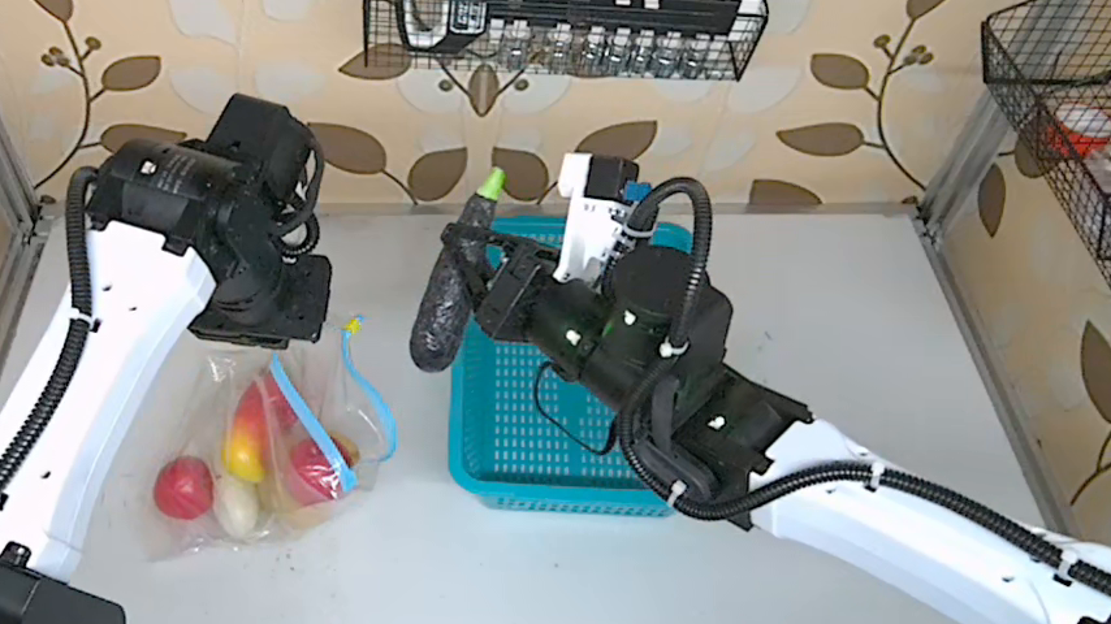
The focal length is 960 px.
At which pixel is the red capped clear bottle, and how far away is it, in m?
(1079, 131), 0.820 m
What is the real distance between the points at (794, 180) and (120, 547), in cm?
91.9
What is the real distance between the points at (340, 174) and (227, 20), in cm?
25.0
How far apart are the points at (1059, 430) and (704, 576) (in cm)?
47.6
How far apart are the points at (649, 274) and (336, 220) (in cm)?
69.5
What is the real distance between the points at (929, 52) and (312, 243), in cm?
80.3
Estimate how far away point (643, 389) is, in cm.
57.4
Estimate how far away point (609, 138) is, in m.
1.173
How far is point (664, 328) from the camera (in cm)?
54.7
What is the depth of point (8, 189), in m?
1.212
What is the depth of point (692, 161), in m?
1.198
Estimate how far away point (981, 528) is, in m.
0.484
